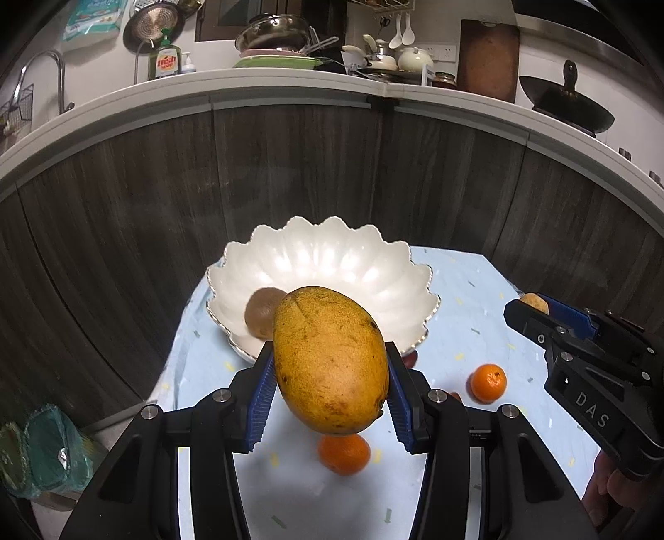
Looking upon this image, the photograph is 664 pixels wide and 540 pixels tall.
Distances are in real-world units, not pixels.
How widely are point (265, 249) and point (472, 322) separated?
1.094 ft

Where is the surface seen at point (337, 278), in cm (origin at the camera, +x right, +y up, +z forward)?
(1.4, 0.5, 39.8)

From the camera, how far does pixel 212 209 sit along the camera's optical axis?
44.4 cm

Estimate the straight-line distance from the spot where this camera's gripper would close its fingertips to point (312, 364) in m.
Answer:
0.043

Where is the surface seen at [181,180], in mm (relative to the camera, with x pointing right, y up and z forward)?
(-261, 180, 372)

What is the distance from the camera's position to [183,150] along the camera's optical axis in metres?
0.343

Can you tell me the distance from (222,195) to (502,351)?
54.3cm

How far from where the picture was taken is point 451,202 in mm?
527

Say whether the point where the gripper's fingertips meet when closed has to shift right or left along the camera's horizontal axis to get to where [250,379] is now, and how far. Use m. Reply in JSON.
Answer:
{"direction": "left", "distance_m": 0.028}

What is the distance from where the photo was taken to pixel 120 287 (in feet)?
1.245

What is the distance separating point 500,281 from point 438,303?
245 mm

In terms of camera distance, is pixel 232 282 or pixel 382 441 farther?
pixel 232 282

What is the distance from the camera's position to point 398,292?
35.3cm

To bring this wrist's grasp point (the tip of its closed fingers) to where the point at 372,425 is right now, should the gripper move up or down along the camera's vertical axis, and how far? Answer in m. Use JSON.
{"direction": "down", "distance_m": 0.109}

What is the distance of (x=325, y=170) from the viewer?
56.7 centimetres

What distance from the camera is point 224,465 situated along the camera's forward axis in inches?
1.82

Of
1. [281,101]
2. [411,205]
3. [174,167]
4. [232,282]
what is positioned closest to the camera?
[232,282]

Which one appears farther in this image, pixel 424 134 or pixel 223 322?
pixel 424 134

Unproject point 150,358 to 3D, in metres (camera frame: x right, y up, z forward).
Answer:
(-0.441, -0.188, 0.501)

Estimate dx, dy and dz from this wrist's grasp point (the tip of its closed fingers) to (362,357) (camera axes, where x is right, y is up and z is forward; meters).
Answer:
(0.013, 0.008, -0.041)

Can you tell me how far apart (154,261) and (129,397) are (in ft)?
1.408

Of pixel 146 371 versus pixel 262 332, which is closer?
pixel 262 332

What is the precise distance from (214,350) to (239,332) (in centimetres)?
4.8

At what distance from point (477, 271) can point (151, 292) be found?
0.655m

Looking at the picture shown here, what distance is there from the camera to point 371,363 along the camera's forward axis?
0.090 meters

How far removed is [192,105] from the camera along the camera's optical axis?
30.5 centimetres

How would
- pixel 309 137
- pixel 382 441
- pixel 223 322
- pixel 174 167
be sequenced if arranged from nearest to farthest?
pixel 382 441
pixel 223 322
pixel 174 167
pixel 309 137
